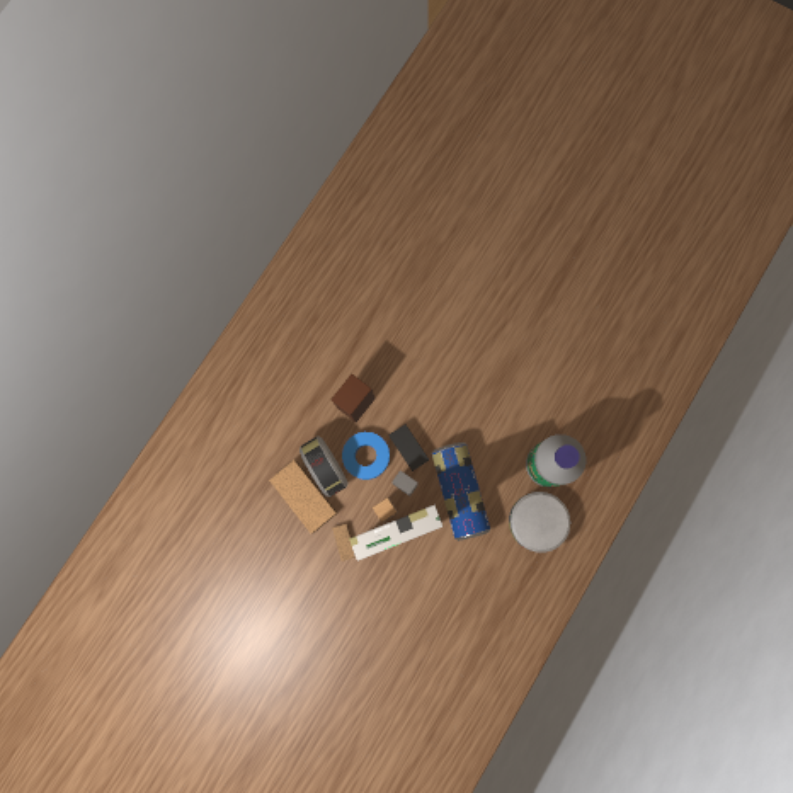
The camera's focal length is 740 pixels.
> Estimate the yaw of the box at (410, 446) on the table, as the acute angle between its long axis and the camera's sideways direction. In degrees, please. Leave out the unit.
57
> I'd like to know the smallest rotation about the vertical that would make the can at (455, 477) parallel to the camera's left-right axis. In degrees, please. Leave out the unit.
75
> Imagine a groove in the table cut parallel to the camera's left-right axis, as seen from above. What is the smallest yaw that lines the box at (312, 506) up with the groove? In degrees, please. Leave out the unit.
51
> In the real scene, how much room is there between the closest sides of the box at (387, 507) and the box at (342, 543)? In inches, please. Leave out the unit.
2
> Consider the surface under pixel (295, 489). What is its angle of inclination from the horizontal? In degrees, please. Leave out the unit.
0
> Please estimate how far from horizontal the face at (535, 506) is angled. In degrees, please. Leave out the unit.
1
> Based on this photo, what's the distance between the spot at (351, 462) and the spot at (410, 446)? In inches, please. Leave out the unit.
4
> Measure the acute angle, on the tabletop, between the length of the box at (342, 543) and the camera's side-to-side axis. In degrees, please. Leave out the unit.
73
